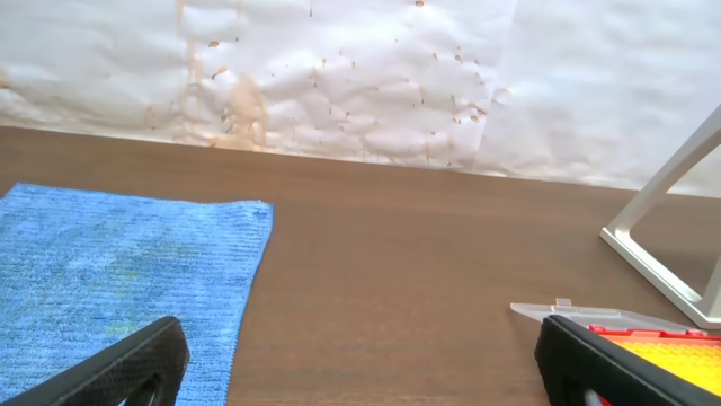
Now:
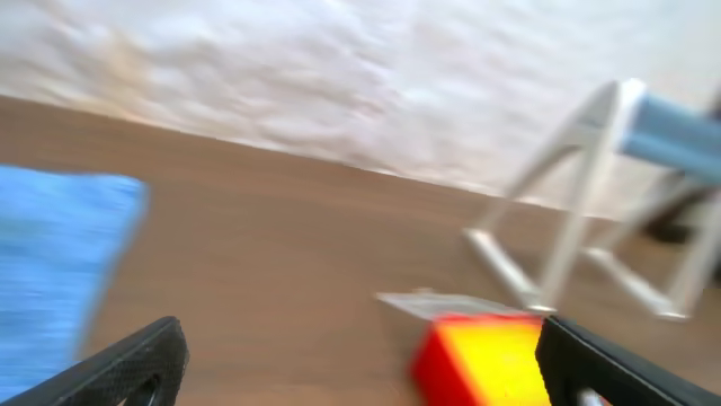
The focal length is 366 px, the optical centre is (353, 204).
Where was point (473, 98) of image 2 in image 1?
[595, 83]
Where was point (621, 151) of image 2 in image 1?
out of view
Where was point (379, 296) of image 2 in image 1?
[506, 306]
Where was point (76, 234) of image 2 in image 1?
[224, 252]
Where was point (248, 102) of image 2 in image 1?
[354, 121]
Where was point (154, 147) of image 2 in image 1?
[277, 172]
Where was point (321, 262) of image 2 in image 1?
[440, 271]
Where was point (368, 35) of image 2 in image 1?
[468, 36]
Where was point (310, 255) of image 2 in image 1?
[428, 265]
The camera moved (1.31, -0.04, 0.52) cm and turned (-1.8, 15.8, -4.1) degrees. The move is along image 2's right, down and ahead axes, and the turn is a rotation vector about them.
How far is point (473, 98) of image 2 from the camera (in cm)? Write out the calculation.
Same point in image 1: (595, 83)
Lens distortion: small
Without the rotation = (595, 83) rotated by (1.8, -15.8, 4.1) degrees = (478, 99)
Shift in x = 478 - 473 = 5 px, too small to triangulate
Depth by eye ≈ 66.7 cm
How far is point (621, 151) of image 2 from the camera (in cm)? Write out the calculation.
Same point in image 1: out of view, so can't triangulate
Depth by eye ≈ 41.3 cm
